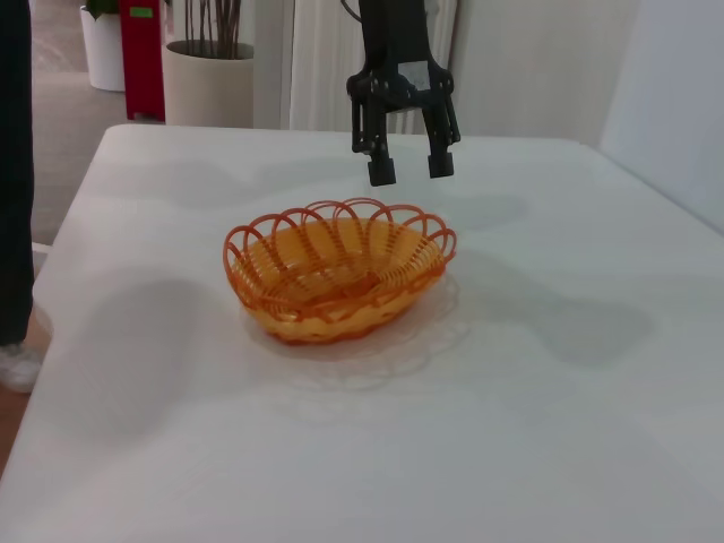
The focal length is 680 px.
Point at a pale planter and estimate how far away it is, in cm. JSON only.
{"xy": [102, 34], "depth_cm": 337.8}
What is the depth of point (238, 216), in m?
0.617
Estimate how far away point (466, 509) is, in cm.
32.9
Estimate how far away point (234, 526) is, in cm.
30.9
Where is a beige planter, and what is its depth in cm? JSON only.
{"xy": [207, 91], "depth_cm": 248.9}
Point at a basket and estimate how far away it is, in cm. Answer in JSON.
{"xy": [330, 274], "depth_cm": 51.3}
